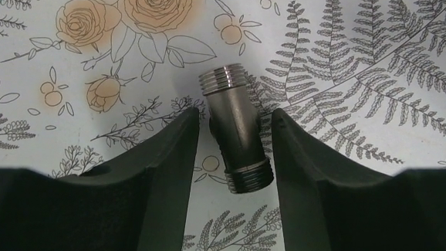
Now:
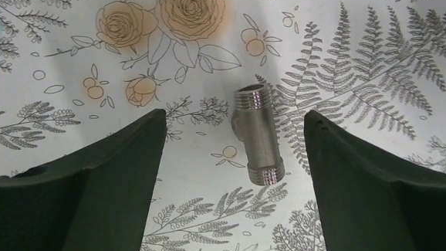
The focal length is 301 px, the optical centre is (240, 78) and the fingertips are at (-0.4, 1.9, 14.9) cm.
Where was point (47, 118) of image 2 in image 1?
out of view
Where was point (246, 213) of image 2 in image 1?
[238, 248]
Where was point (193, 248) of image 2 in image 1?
out of view
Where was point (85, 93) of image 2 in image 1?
[42, 100]
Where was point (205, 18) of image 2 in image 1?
[172, 7]
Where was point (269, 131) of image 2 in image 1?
[245, 121]
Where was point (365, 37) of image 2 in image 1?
[361, 13]
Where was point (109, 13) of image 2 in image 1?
[70, 11]
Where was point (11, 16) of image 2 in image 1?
out of view
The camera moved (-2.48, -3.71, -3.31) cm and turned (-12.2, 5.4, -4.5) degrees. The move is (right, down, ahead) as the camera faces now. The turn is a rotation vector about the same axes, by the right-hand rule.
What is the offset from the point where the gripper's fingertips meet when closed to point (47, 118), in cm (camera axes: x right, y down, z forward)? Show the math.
In image 1: out of view, so can't triangulate
Estimated depth ~ 17.3 cm
Right of the camera ~ -11.3 cm
Down from the camera ~ 2.3 cm
Offset = (right, down, depth) - fingertips = (-11.3, 2.3, 17.3) - (-0.4, 1.9, 14.9) = (-10.9, 0.4, 2.4) cm
Between the fingers? no
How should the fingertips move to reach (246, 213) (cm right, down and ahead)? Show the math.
In image 1: (238, 248)
Lens distortion: small
Without the rotation = (238, 248) rotated by (12.2, -5.4, 4.5) degrees = (201, 171)
Disparity in x = 201 - 246 = -45 px
Pixels from centre = 201 - 240 = -39 px
Depth = (focal length * move right - pixels from centre * move ahead) / disparity = (301 * (-2.48) - (-39) * (-3.31)) / (-45) = (-746.48 - 129.09) / (-45) = -875.57 / (-45) = 19.5 cm
Right of the camera = (x - centre x) * depth / focal length = (246 - 240) * 19.5 / 301 = 0.4 cm
Down from the camera = (y - centre y) * depth / focal length = (213 - 78) * 19.5 / 301 = 8.7 cm
Offset = (right, down, depth) - fingertips = (0.4, 8.7, 19.5) - (-0.4, 1.9, 14.9) = (0.8, 6.8, 4.6) cm
Between the fingers? no
